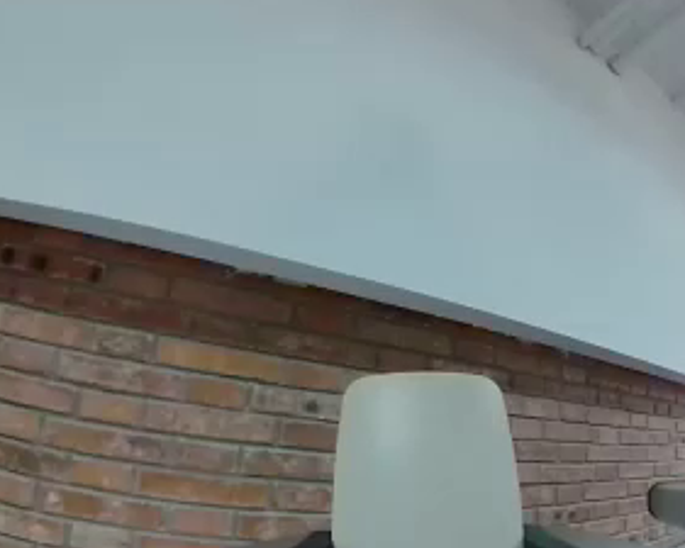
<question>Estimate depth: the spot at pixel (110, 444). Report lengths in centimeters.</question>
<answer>about 55.9 centimeters</answer>
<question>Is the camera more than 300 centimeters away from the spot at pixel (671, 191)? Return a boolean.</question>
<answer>false</answer>
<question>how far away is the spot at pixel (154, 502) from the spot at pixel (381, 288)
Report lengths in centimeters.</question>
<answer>about 55.3 centimeters</answer>
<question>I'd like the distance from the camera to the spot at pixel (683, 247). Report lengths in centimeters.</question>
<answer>about 106.8 centimeters</answer>
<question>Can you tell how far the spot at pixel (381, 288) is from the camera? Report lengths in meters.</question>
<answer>about 0.669 meters</answer>
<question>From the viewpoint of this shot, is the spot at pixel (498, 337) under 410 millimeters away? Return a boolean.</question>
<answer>false</answer>
